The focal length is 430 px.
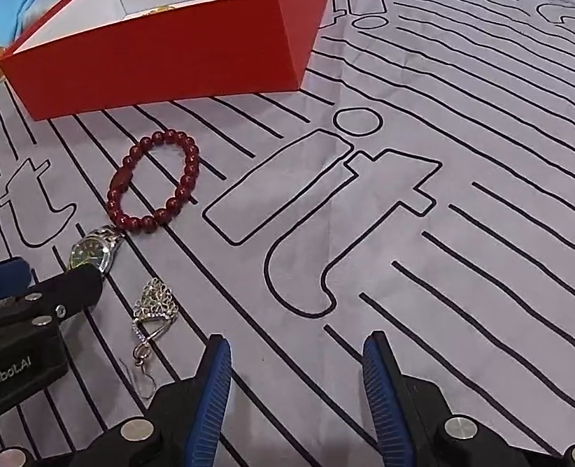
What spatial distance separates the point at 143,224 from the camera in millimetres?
204

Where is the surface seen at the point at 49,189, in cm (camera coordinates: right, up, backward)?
(-15.2, 2.8, -24.6)

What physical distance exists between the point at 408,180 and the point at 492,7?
207mm

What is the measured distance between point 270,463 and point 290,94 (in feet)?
0.651

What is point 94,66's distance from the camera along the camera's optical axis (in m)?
0.256

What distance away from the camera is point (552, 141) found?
0.618 ft

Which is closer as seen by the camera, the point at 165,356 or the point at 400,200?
the point at 165,356

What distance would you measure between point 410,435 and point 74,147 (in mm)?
272

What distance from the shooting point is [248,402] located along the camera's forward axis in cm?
14.8

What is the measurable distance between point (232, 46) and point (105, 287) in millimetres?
148

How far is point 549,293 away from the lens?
5.72 inches

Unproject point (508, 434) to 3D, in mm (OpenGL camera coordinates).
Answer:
(74, -67, -120)

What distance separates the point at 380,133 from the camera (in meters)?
0.213

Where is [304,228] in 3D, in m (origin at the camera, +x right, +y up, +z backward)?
(0.007, 0.002, -0.188)

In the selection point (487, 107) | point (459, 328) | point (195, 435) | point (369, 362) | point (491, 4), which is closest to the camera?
point (195, 435)

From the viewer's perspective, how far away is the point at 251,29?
21.9 centimetres

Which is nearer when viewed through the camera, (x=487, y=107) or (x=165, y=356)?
(x=165, y=356)

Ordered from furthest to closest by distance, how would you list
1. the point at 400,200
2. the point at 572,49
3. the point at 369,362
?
the point at 572,49, the point at 400,200, the point at 369,362

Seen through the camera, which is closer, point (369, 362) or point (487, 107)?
point (369, 362)

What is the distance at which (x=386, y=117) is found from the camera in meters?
0.220

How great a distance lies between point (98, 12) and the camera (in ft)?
1.203

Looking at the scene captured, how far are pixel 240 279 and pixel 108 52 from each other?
176mm

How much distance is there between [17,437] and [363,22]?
33.3cm
